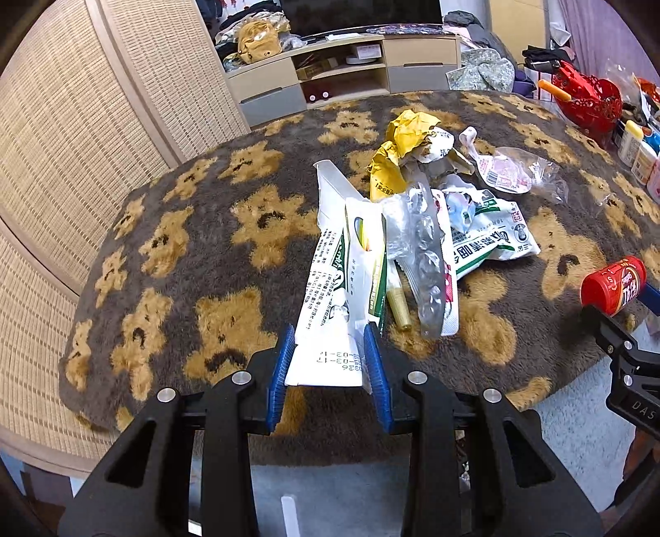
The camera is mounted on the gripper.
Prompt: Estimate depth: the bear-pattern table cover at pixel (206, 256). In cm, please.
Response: 26.2 centimeters

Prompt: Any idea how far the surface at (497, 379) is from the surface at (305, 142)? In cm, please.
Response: 38.5 centimeters

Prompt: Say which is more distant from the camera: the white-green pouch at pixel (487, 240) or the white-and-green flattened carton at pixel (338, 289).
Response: the white-green pouch

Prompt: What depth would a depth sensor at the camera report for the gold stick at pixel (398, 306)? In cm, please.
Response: 17.8 centimeters

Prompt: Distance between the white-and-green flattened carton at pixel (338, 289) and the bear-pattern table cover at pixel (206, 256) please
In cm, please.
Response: 20.2 centimeters

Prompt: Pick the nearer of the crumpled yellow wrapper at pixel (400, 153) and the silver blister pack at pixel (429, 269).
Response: the silver blister pack

